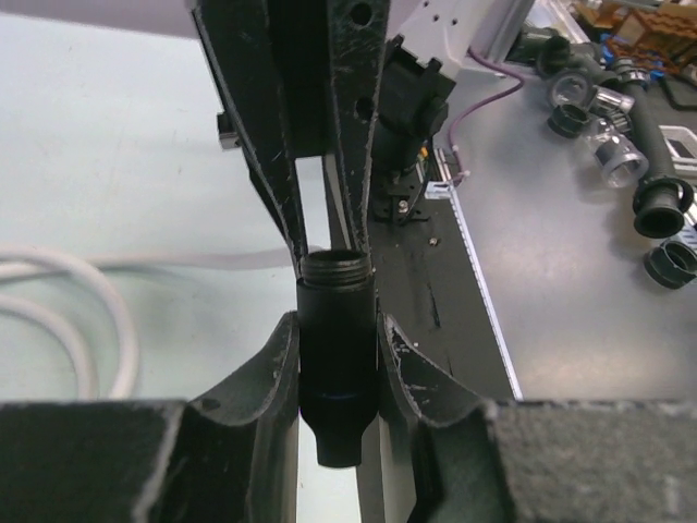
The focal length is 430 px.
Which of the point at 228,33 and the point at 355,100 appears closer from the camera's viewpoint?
the point at 228,33

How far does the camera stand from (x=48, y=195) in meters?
0.419

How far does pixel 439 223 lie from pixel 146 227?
0.321 m

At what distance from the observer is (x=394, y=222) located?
0.487m

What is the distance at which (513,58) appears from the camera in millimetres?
784

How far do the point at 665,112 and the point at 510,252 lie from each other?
0.607 m

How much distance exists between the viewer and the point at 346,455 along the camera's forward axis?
13.2cm

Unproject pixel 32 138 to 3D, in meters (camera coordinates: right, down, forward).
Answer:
(-0.345, -0.136, 0.454)

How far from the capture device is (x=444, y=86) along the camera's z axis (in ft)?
1.410

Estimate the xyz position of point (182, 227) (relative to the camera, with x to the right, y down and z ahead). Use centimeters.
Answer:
(-17.3, -3.8, 43.2)

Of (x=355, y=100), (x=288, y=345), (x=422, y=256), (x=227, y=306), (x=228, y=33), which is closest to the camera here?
(x=288, y=345)

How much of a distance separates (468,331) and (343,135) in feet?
1.033

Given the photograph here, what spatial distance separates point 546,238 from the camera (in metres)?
0.539

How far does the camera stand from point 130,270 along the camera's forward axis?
1.291 feet

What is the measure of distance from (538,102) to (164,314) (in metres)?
0.686

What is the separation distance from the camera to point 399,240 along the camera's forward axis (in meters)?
0.481

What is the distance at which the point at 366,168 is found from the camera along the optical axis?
174 millimetres

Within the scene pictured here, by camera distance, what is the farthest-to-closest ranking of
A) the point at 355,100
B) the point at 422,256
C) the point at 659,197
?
the point at 659,197 → the point at 422,256 → the point at 355,100

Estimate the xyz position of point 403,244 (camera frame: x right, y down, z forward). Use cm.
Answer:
(5.7, -2.3, 47.8)

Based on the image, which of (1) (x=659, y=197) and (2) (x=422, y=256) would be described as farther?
(1) (x=659, y=197)

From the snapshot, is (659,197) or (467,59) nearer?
(659,197)

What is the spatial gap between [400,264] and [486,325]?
11.0cm

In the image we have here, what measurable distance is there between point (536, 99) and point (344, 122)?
0.701m
